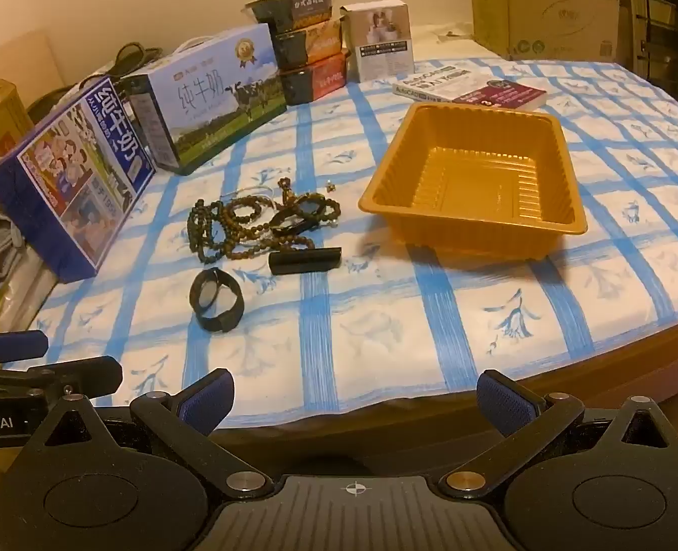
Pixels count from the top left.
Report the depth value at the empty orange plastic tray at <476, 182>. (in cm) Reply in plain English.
The camera is 44.1cm from the empty orange plastic tray at <476, 182>.

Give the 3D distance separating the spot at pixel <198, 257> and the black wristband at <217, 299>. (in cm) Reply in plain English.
I get 8.9cm.

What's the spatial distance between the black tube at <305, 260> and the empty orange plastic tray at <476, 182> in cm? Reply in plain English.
I get 23.9cm.

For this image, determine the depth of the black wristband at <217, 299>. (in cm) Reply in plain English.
Roughly 37.6cm.

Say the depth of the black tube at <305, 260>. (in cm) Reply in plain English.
About 37.8cm.

